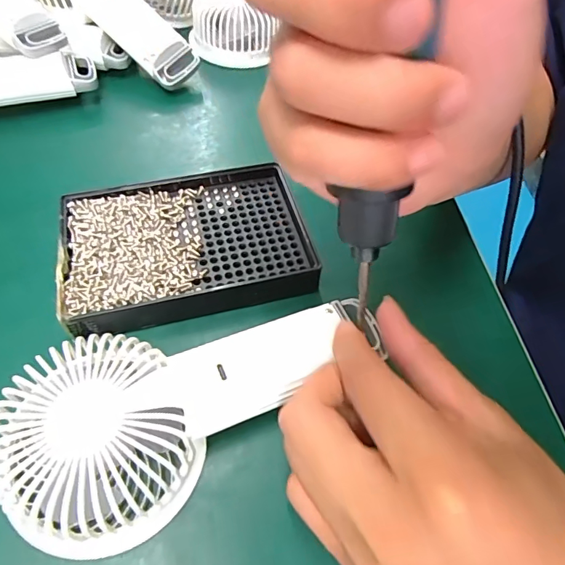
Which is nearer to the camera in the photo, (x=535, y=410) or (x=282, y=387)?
(x=282, y=387)

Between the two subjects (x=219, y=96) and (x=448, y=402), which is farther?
(x=219, y=96)

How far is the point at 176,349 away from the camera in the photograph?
0.255 m

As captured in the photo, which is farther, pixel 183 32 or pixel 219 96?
pixel 183 32

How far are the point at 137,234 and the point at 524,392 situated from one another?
0.744 ft

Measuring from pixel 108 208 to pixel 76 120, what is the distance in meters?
0.124

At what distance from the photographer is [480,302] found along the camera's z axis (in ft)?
0.850

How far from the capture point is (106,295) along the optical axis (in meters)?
0.231

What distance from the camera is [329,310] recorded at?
225mm

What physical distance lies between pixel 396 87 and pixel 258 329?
0.136 metres

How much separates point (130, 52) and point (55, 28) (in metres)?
0.055

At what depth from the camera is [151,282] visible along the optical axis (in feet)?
0.785

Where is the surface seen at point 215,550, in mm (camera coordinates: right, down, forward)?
(-29, 115, 192)

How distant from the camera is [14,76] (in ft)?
1.046

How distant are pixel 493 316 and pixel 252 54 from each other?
0.290 meters

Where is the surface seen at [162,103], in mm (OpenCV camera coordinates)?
(-100, -148, 363)

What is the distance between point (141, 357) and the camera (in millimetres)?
193

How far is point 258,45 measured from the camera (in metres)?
0.378

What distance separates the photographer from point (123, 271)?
23.9 cm

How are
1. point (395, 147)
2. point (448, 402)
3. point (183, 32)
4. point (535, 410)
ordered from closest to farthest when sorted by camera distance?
1. point (395, 147)
2. point (448, 402)
3. point (535, 410)
4. point (183, 32)

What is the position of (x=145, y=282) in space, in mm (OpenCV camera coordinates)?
(-74, 0, 238)

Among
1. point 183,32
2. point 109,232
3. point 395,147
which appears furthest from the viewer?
point 183,32

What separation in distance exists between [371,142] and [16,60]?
12.75 inches
